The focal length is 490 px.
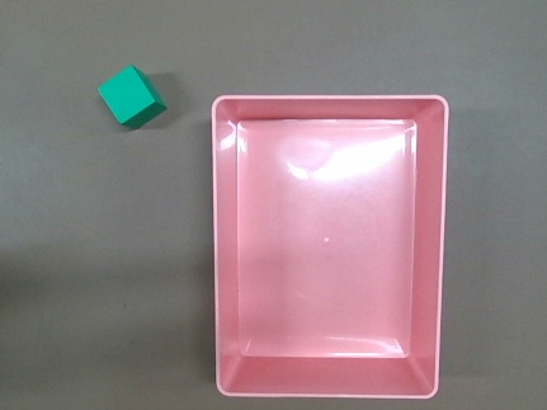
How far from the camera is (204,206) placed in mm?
619

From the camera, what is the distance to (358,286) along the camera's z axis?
607 millimetres

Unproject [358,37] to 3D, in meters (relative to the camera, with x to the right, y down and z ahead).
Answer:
(0.102, -0.198, 0.596)

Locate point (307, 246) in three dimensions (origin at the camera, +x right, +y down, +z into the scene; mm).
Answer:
(43, 53, 610)

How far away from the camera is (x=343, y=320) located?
610 mm

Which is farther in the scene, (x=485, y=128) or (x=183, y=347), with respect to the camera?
(x=183, y=347)

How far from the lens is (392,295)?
1.982 feet

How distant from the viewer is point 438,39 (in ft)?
1.933

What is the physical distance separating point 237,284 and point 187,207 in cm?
11.6

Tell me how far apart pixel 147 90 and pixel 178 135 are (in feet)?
0.227

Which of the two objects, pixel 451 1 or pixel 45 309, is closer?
pixel 451 1

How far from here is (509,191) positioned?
58.8 cm

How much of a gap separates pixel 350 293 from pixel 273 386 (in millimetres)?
151

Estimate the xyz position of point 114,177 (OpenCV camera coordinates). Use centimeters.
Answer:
(-19.7, -3.4, 62.6)

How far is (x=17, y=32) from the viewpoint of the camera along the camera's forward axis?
62.8 centimetres

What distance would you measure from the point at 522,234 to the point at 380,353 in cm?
23.0

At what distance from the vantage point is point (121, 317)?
24.90 inches

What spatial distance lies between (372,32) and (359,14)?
26 mm

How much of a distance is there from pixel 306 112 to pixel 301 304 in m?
0.235

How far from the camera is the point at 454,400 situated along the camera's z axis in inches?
23.70
